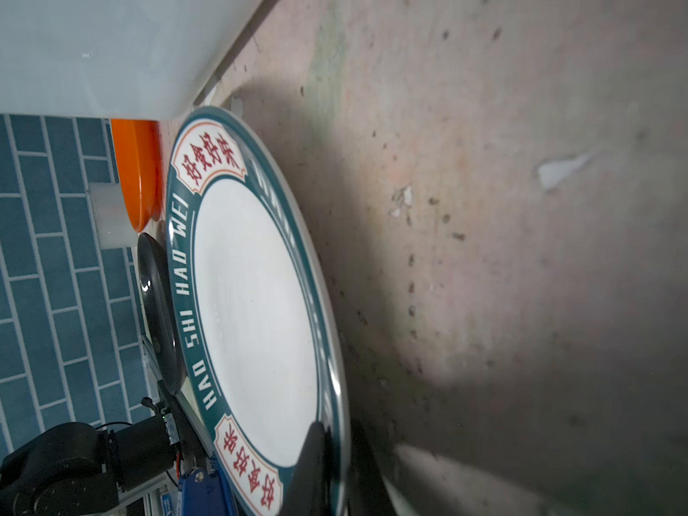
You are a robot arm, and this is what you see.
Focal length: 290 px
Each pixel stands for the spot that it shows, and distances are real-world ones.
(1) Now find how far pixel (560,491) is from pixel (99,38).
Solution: 167 mm
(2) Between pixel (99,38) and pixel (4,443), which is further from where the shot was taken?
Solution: pixel (4,443)
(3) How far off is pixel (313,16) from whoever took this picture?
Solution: 88 mm
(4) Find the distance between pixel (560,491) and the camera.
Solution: 55 mm
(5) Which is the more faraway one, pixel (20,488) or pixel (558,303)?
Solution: pixel (20,488)
